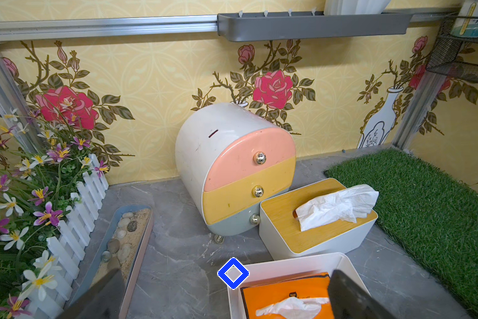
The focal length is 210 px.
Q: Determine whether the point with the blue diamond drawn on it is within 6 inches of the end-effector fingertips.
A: No
